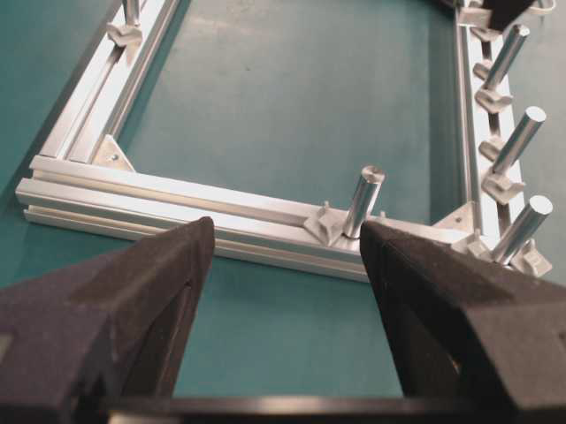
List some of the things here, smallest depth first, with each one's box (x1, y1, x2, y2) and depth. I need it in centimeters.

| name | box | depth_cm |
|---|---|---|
| silver metal rod | [492, 195, 553, 265] | 28.0 |
| silver metal rod | [343, 165, 386, 238] | 29.2 |
| silver metal clip | [510, 239, 553, 278] | 32.5 |
| silver metal rod | [493, 107, 547, 175] | 32.7 |
| silver metal clip | [303, 201, 344, 246] | 33.2 |
| silver aluminum frame | [16, 0, 524, 281] | 33.4 |
| silver metal rod | [484, 25, 530, 90] | 37.6 |
| silver metal clip | [470, 26, 501, 42] | 46.3 |

